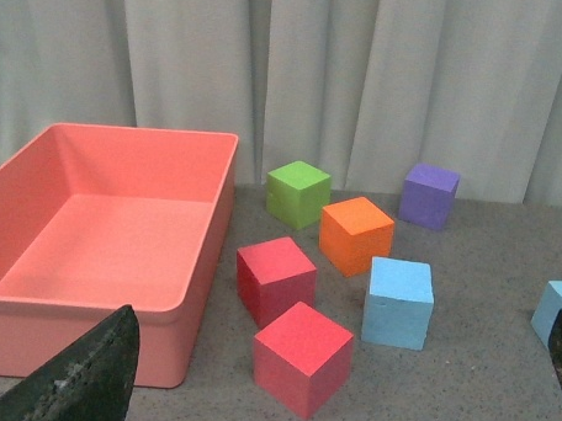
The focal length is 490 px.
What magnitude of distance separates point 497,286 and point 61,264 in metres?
0.497

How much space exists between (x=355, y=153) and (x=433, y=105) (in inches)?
4.86

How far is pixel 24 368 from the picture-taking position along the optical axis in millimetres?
411

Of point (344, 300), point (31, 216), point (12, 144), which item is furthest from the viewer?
point (12, 144)

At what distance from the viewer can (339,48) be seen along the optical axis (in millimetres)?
647

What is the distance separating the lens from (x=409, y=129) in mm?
674

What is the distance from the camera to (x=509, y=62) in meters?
0.616

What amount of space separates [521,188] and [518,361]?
1.104 feet

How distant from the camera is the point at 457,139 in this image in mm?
686

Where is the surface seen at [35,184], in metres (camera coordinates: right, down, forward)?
(-0.293, -0.031, 0.595)

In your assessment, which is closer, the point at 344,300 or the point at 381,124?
the point at 344,300

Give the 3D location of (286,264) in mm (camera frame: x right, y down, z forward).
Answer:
(6, 52, 476)

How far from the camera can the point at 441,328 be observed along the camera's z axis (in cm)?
49.2

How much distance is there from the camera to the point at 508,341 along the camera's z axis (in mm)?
478

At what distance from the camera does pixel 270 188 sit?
0.655 metres

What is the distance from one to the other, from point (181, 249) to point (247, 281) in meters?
0.137

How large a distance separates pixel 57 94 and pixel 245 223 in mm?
315

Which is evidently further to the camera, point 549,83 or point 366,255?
point 549,83

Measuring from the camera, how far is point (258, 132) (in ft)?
2.355

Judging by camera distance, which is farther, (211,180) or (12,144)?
(12,144)

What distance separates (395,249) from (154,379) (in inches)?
13.16

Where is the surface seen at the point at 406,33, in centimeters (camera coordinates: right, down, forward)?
(15.2, -21.4, 60.1)

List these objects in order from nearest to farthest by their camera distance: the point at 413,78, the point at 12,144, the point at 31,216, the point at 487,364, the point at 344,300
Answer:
the point at 487,364, the point at 344,300, the point at 31,216, the point at 413,78, the point at 12,144
